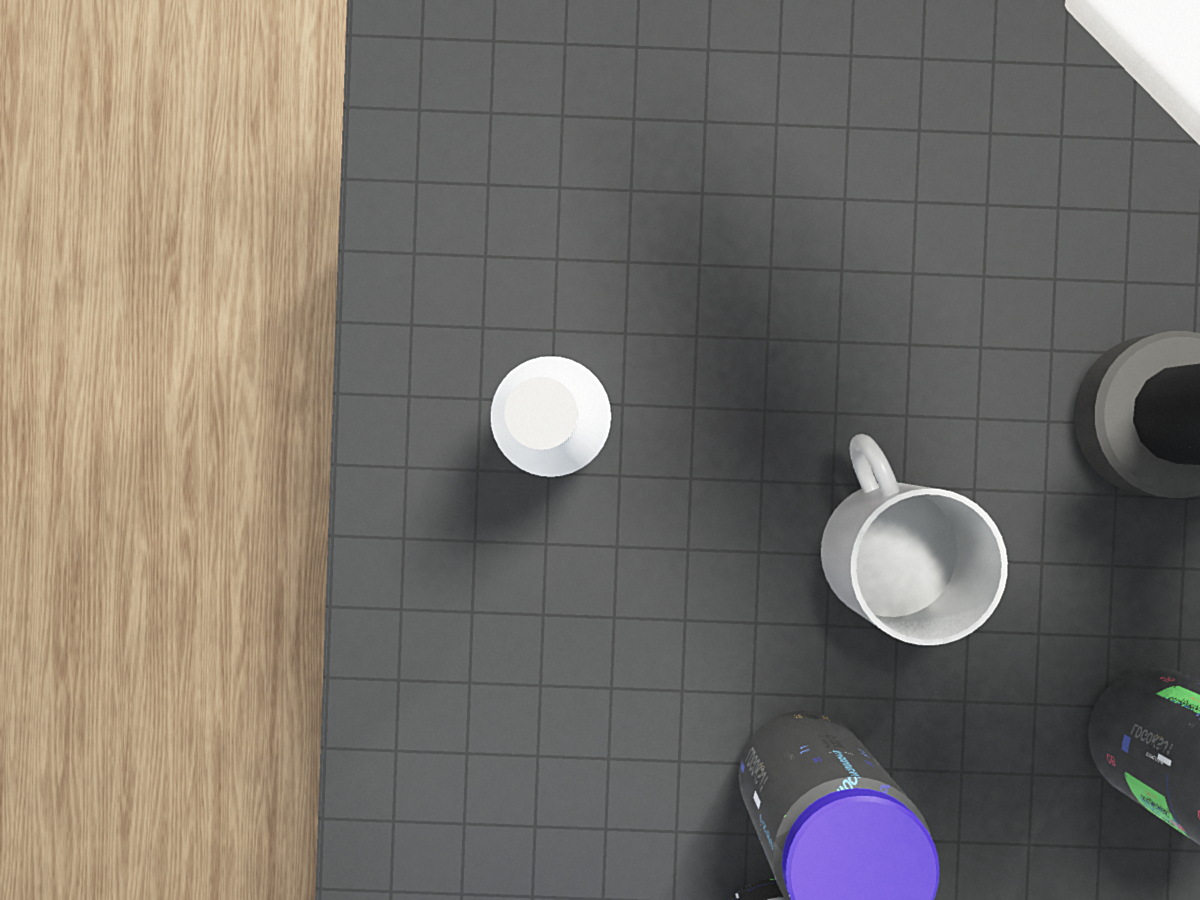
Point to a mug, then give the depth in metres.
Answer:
[912, 555], 0.656 metres

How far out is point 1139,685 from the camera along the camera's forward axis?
63.4 centimetres

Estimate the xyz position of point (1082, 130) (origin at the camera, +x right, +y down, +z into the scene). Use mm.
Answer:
(305, -202, 657)

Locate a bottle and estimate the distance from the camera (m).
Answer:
(550,416), 0.427 m

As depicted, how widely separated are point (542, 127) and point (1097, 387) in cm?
37.8

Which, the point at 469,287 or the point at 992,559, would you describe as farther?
the point at 469,287

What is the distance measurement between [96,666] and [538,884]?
110.9cm

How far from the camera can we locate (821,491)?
0.659 metres

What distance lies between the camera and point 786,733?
2.032 feet

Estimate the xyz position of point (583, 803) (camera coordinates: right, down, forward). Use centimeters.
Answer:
(-1.1, 22.5, 66.2)

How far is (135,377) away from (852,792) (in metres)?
1.312

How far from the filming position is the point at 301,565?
1.521m

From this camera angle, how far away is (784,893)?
0.528 meters

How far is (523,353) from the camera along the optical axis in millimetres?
657

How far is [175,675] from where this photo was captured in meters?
1.523

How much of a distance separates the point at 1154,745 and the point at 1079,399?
0.209 metres

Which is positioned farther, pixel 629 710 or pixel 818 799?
pixel 629 710

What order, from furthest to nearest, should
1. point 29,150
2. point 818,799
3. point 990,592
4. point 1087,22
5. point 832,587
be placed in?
point 29,150
point 832,587
point 990,592
point 818,799
point 1087,22

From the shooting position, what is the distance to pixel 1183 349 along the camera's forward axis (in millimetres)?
624
